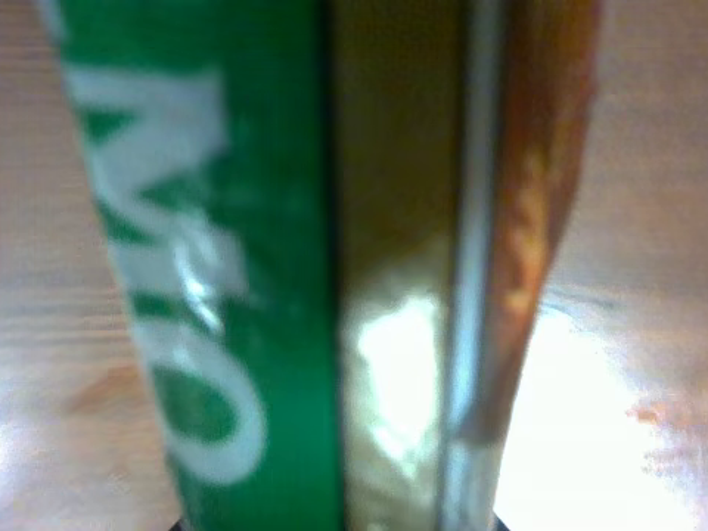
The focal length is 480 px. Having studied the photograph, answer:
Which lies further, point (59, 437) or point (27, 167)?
point (59, 437)

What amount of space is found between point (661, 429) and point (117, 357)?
15.58 inches

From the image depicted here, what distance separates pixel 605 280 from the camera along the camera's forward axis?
331 mm

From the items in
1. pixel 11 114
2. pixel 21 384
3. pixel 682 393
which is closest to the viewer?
pixel 11 114

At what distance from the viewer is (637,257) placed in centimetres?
32.9

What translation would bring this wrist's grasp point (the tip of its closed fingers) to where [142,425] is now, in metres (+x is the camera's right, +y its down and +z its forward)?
(-0.145, 0.077, 0.234)

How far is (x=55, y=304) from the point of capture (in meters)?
0.305

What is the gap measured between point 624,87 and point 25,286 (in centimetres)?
40.2

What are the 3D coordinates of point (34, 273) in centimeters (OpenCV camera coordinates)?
(-20.5, 0.5, 29.9)

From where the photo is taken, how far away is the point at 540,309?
12.99 inches

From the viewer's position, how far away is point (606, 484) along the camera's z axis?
14.51 inches

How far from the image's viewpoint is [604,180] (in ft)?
1.035

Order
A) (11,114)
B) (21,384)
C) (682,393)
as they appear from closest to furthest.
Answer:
(11,114)
(21,384)
(682,393)

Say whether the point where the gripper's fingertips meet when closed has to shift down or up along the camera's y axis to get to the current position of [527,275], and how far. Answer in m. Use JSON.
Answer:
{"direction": "up", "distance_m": 0.028}

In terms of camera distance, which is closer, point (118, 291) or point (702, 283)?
point (118, 291)

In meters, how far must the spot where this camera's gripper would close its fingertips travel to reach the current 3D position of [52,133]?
0.283

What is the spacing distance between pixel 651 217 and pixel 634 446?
17.2 cm

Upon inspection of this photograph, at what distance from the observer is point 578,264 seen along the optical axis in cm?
32.6

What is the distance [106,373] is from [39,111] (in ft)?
0.564

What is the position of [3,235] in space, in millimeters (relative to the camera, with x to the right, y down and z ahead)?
(-221, -19, 292)

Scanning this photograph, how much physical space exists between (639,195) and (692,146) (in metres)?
0.045

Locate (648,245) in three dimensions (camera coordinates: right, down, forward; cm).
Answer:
(19.9, -1.3, 32.8)

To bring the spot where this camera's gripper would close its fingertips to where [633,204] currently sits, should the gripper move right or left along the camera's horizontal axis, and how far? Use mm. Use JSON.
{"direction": "right", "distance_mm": 188}

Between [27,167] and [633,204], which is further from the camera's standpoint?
[633,204]

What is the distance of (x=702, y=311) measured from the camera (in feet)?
1.122

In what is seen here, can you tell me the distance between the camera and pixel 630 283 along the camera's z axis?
33.3cm

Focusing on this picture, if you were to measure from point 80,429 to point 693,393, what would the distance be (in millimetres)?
442
